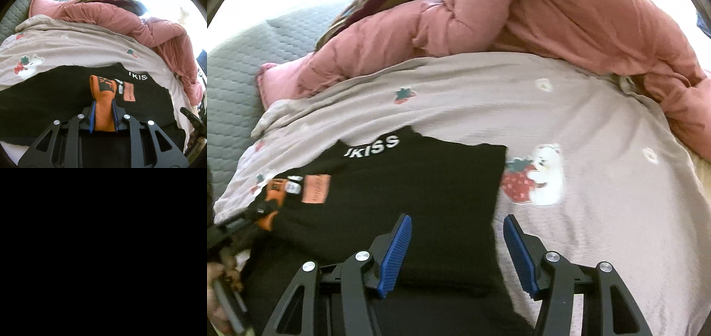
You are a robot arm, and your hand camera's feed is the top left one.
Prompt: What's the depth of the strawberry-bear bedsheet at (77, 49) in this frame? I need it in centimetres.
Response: About 22.4 centimetres.

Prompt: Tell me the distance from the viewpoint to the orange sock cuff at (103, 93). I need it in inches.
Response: About 4.5 inches.

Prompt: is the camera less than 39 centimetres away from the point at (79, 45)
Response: Yes.

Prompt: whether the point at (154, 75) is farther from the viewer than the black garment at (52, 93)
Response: Yes.

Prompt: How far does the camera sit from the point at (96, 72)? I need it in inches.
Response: About 7.7 inches.

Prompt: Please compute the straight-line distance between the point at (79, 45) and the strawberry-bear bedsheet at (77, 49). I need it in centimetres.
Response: About 3.5 centimetres.

